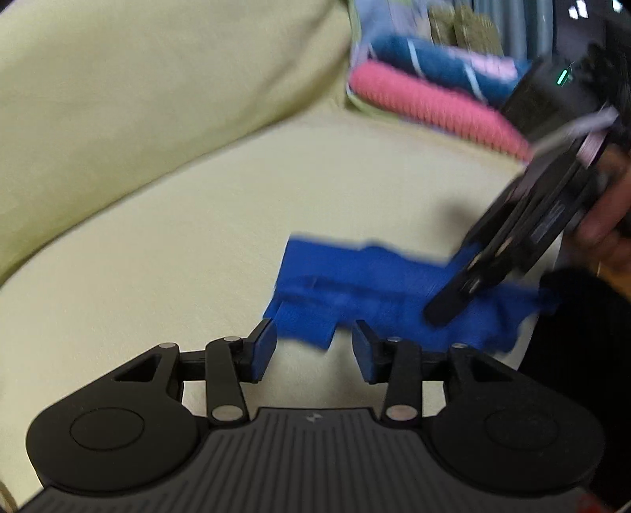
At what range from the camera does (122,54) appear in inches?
11.94

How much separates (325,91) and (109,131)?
486mm

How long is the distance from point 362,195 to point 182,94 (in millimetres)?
341

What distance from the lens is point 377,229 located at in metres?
0.322

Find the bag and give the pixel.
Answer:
[367, 285]

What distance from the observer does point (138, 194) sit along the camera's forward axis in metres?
0.432

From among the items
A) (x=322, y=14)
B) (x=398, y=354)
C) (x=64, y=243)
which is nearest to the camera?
(x=398, y=354)

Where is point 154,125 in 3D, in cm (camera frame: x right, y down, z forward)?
(-26.0, -21.3, 39.8)

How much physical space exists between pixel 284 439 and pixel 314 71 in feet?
2.203

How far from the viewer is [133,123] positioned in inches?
14.64

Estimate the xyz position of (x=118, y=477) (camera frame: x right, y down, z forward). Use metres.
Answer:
(-0.038, 0.042, 0.035)

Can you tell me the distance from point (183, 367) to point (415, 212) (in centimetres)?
31.2

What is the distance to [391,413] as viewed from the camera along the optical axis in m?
0.061

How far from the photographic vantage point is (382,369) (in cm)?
9.8

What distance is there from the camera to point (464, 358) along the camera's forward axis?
0.083 metres

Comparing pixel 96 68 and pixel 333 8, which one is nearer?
pixel 96 68

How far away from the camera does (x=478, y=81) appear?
16.69 inches

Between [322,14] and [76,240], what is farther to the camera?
[322,14]

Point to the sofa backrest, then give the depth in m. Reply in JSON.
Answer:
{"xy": [137, 98], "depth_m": 0.357}
